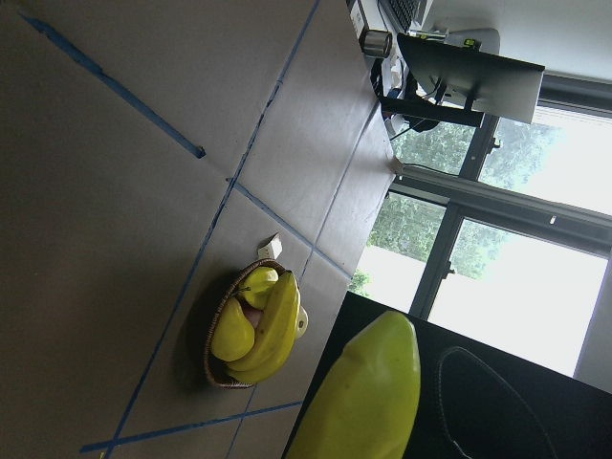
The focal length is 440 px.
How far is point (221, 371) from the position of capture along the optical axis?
75.5 cm

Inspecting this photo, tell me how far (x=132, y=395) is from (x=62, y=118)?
15.37 inches

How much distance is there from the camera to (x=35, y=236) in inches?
16.34

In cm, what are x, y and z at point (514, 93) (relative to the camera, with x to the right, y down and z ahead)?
(49.9, -33.2, 106.3)

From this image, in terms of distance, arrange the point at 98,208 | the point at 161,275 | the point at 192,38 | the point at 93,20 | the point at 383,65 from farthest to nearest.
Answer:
the point at 383,65, the point at 161,275, the point at 192,38, the point at 98,208, the point at 93,20

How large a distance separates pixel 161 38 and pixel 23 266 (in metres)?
0.268

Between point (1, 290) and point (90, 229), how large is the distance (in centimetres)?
9.9

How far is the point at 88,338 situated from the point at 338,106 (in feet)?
2.094

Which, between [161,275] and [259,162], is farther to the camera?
[259,162]

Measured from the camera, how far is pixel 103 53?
0.418m

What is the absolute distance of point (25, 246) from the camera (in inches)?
16.08

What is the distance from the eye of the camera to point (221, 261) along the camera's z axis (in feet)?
2.318

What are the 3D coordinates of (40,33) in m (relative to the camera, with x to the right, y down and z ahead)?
(-0.218, -0.163, 0.363)

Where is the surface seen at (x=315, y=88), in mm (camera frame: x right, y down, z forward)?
(15, -260, 804)

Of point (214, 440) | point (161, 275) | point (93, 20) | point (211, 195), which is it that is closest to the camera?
point (93, 20)

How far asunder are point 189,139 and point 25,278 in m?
0.244

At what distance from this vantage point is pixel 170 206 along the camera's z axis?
56.5cm

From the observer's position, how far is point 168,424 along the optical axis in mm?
715

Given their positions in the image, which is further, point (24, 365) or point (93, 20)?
point (24, 365)

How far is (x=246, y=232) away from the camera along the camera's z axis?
2.456ft

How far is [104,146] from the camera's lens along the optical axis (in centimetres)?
45.1

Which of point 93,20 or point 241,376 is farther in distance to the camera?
point 241,376

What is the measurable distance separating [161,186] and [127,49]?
0.161 metres
